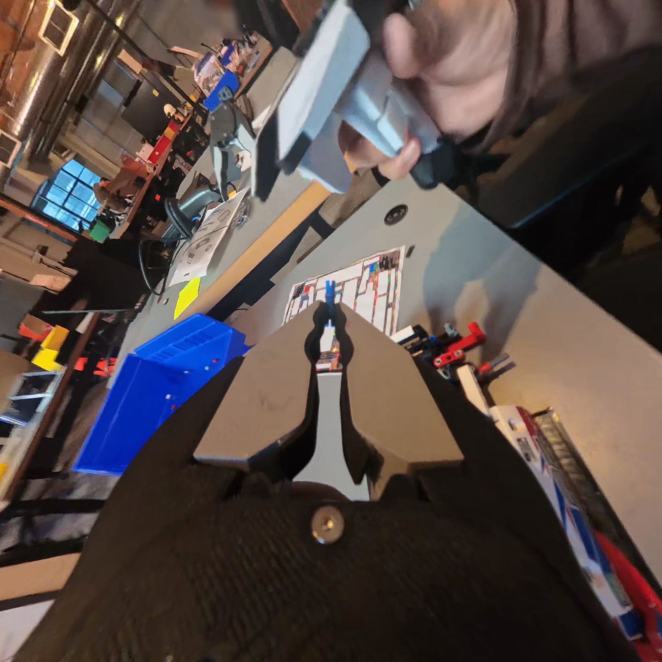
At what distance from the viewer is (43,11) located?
418.4 cm

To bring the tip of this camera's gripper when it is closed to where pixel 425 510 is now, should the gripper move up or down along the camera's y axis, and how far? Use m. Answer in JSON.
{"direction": "down", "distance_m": 0.048}

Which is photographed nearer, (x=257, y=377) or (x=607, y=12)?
(x=257, y=377)

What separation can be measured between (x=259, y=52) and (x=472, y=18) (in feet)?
8.533

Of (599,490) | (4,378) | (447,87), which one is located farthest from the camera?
(4,378)

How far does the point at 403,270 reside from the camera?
1.068 feet

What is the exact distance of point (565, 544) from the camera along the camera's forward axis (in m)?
0.051

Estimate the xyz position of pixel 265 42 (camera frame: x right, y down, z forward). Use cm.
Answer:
(-46.5, -205.2, 197.8)

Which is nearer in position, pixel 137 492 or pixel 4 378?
pixel 137 492

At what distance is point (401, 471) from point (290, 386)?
3.8 centimetres

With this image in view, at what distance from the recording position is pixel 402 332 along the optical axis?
25.7 cm

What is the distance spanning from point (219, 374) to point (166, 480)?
0.111 ft

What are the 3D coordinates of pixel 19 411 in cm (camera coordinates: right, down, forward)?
(-157.9, 41.0, 140.9)

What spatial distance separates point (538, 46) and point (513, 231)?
13.7 centimetres

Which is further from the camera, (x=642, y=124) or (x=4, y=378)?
(x=4, y=378)

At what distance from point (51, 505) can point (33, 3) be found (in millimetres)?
7021

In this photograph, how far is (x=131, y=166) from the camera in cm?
320.7

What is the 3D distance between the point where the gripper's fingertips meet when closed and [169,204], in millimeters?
675

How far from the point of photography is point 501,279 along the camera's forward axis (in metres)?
0.247

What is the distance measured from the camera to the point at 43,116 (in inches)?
196.75

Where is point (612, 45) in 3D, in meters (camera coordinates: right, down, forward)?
(0.160, -0.162, 0.158)

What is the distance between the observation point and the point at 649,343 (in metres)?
0.234

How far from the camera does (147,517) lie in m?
0.054

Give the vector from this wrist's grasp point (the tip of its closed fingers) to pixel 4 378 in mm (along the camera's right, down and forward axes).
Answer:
(-1622, 251, 1228)

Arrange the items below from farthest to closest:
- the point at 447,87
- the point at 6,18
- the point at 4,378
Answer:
the point at 6,18 → the point at 4,378 → the point at 447,87

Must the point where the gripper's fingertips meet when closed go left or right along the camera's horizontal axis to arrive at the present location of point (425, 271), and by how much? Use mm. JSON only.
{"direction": "right", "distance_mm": 104}

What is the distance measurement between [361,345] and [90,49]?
7698 mm
